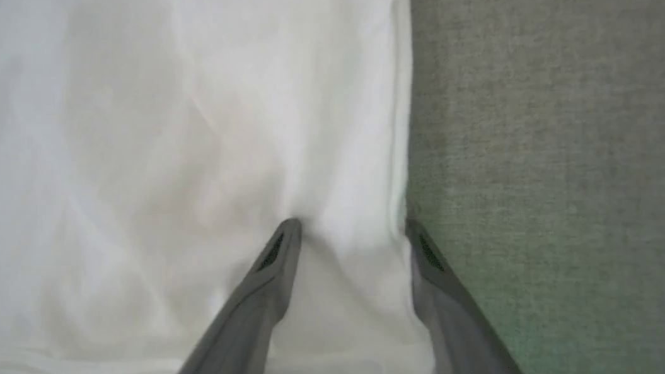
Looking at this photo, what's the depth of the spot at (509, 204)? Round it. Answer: about 3 inches
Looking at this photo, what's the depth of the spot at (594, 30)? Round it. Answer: about 3 inches
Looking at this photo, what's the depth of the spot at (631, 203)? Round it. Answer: about 3 inches
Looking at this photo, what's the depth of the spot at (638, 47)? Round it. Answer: about 3 inches
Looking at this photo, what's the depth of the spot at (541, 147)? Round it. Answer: about 3 inches
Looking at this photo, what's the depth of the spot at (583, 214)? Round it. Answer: about 3 inches
